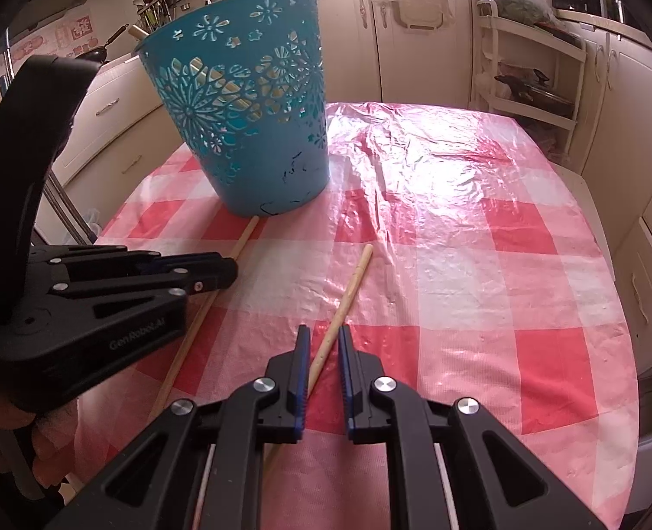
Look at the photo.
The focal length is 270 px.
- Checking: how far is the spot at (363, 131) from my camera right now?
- 26.9 cm
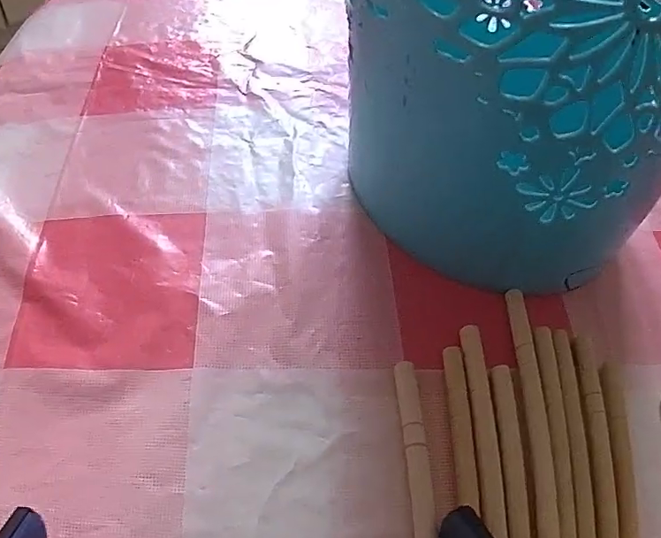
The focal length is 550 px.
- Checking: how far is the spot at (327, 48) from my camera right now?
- 23.4 cm
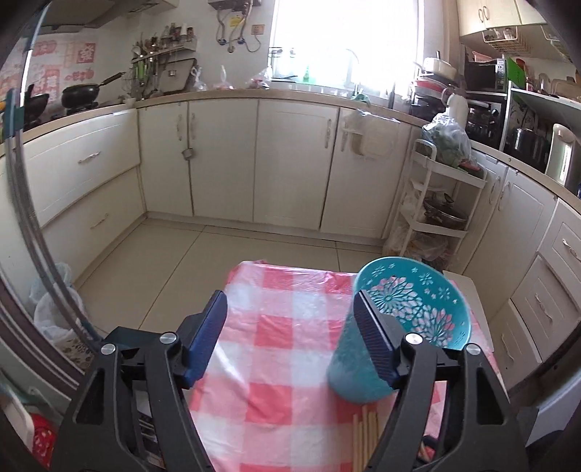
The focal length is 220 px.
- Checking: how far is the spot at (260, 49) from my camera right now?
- 110.6 cm
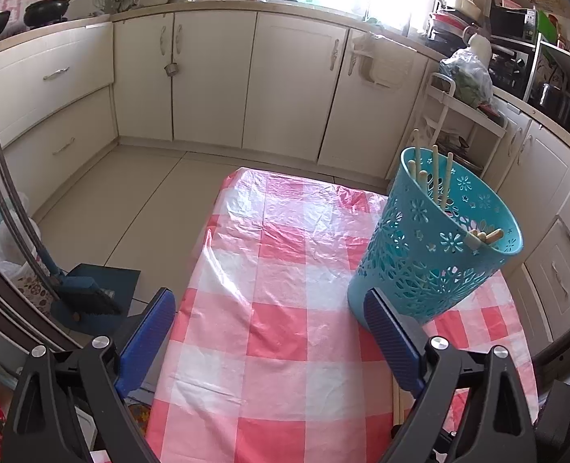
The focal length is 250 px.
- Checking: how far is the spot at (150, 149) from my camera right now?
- 116.0 cm
